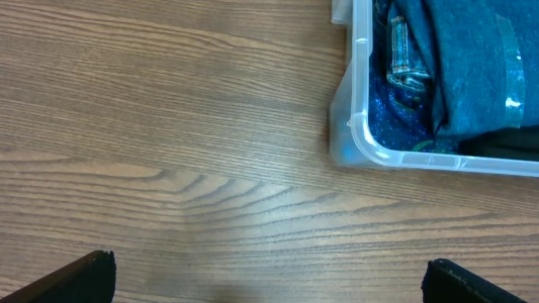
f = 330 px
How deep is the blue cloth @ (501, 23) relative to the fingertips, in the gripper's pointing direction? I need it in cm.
roughly 20.4 cm
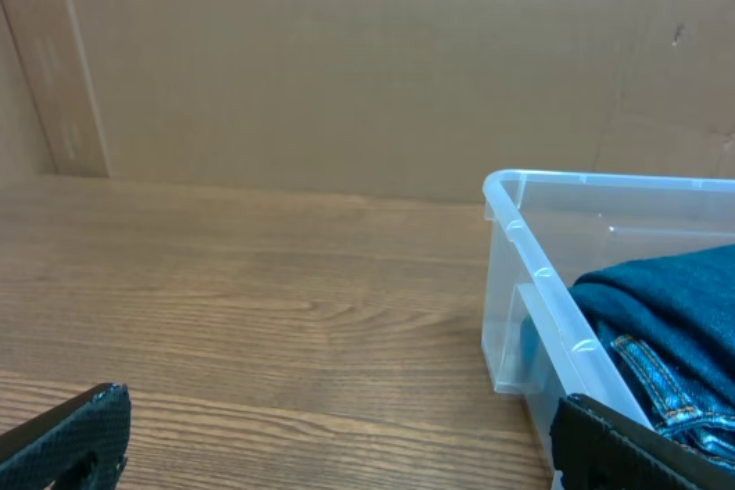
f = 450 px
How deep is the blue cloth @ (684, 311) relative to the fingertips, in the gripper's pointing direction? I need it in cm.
roughly 10.1 cm
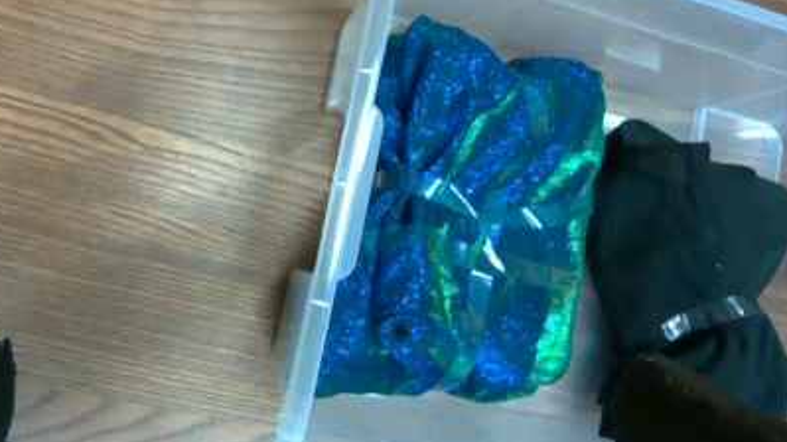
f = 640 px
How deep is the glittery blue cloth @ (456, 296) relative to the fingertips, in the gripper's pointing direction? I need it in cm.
roughly 20.0 cm
